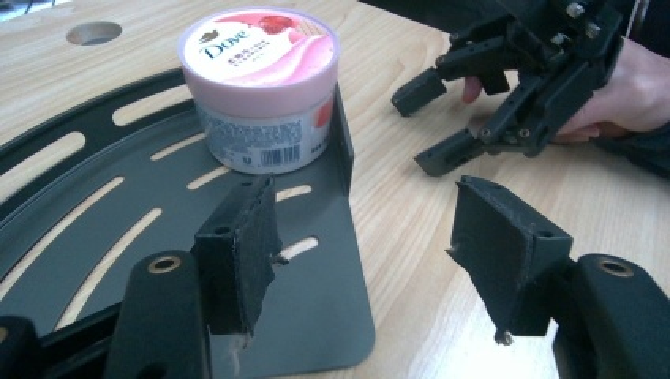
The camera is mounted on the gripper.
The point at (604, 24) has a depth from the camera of 18.3cm.
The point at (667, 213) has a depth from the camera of 23.7cm.
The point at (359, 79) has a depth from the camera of 31.7cm.
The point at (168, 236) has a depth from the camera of 20.0cm.
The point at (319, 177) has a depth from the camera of 23.6cm.
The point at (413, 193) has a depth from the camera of 23.4cm.
